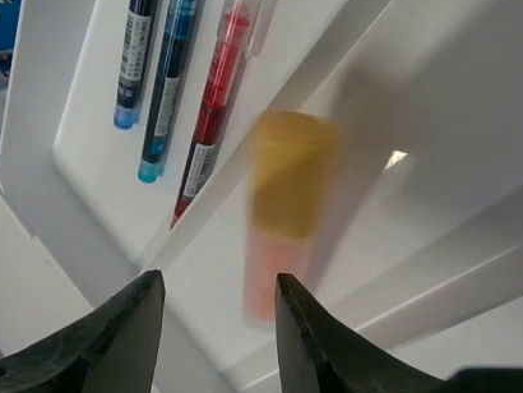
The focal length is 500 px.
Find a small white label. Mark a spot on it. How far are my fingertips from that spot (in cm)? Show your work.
Where the fingertips would meet: pixel (217, 286), depth ≈ 14.9 cm
Small white label: pixel (137, 37), depth ≈ 19.7 cm
Forward = object depth − fingertip depth = 19.7 − 14.9 = 4.8 cm
Right of the fingertips ≈ -3.4 cm
Down from the fingertips ≈ -9.2 cm
Straight-line distance = √(forward² + right² + down²) = √(4.8² + (-3.4)² + (-9.2)²) = 10.9 cm
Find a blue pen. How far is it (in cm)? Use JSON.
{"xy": [179, 15], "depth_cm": 18.0}
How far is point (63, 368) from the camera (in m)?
0.079
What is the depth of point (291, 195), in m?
0.161
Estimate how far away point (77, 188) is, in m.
0.296
